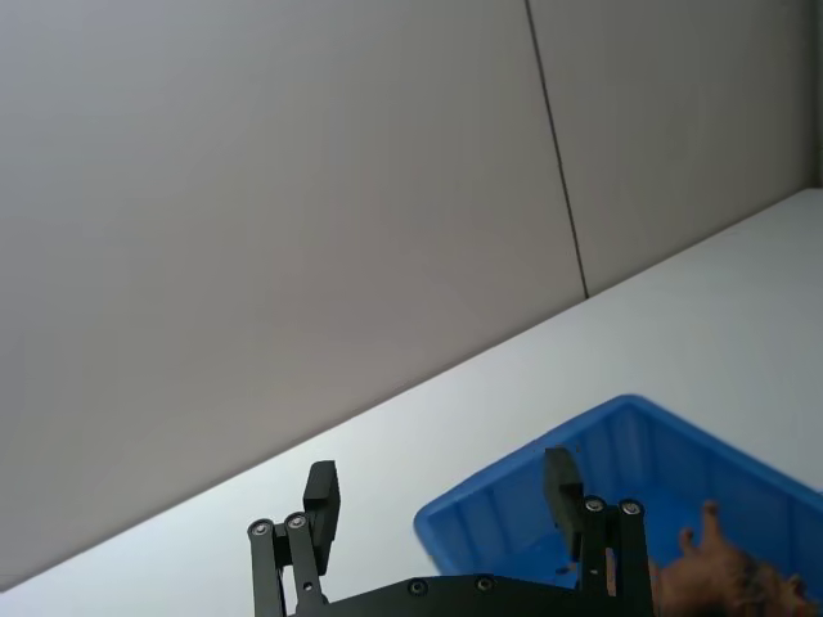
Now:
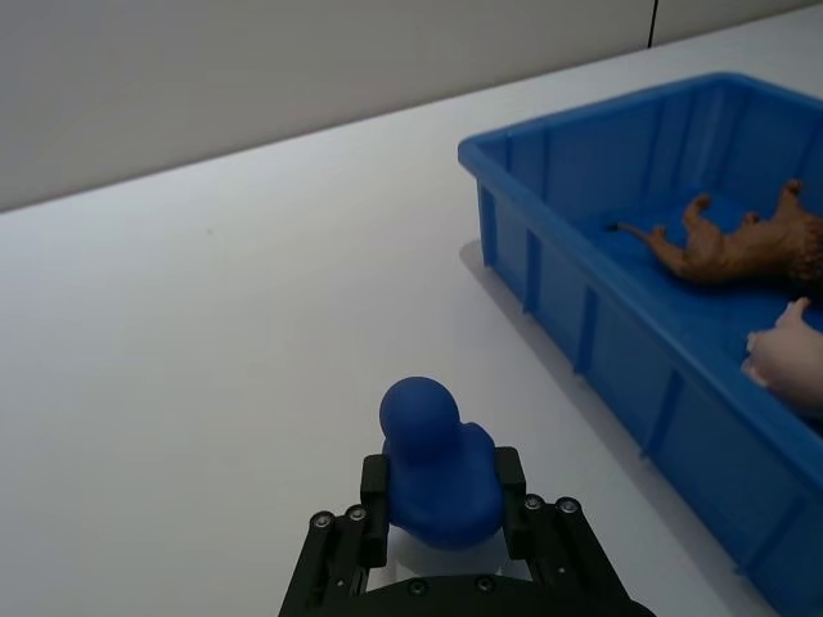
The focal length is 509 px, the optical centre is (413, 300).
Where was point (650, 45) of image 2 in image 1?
[587, 297]
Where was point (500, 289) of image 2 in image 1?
out of view
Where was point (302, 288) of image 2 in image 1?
out of view
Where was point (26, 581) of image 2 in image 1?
out of view
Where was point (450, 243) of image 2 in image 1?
hidden
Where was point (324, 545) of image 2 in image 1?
out of view
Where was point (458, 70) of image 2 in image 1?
[428, 355]
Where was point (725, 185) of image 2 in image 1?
[663, 484]
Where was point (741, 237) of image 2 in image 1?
[673, 575]
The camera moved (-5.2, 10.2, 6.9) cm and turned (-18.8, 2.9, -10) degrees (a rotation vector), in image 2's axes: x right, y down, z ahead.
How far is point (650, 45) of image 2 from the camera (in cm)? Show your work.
Match in image 1: (587, 297)
Lens distortion: small
With the camera's turn undone = (587, 297) rotated by (18.8, -2.9, 10) degrees = (579, 156)
Parallax in y = 156 - 45 = 111 px
Pixels from centre = 156 - 300 = -144 px
Depth = (focal length * move down - pixels from centre * move ahead) / parallax = (509 * 10.2 - (-144) * 6.9) / 111 = (5191.8 - (-993.6)) / 111 = 6185.4 / 111 = 55.7 cm
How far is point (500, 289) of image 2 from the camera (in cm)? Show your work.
Match in image 1: out of view, so can't triangulate
Depth by eye ≈ 27.5 cm
